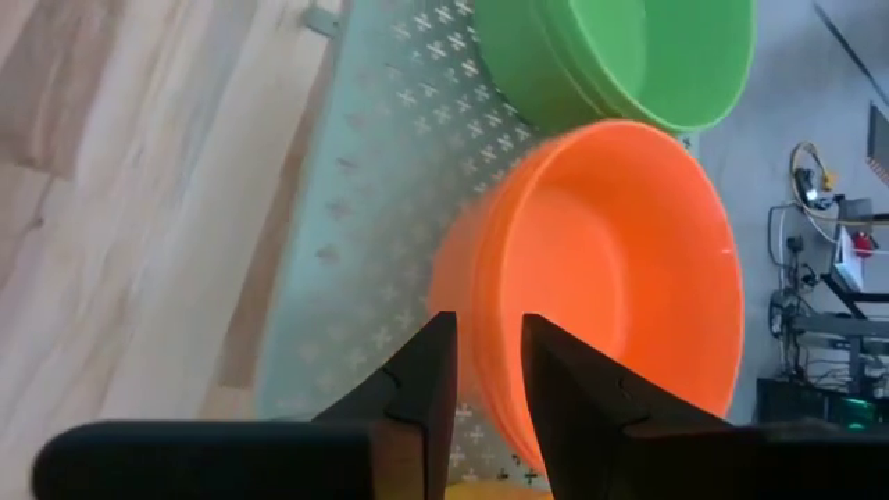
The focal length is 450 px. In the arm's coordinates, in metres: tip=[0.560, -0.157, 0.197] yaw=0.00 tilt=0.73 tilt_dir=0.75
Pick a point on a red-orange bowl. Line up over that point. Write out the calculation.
Red-orange bowl: pixel (625, 279)
Spot straight below the gripper: (491, 332)
Offset right in the image ≈ 0.107 m
Offset up in the image ≈ 0.018 m
Image right, in the arm's axes = (cos(yaw), sin(yaw)) = (cos(0.00), sin(0.00)) = (1.000, 0.000)
Image up, in the arm's axes = (-sin(yaw), cos(yaw)) = (0.000, 1.000)
Move = offset right × image right + offset up × image up = 0.107 × (1.000, 0.000) + 0.018 × (0.000, 1.000) = (0.107, 0.018) m
New position = tip + move = (0.560, -0.157) + (0.107, 0.018) = (0.667, -0.139) m
Length of the move = √(0.107² + 0.018²) = 0.109 m
Lined up before moving (within 0.02 m)? 0.109 ≥ 0.02, so no
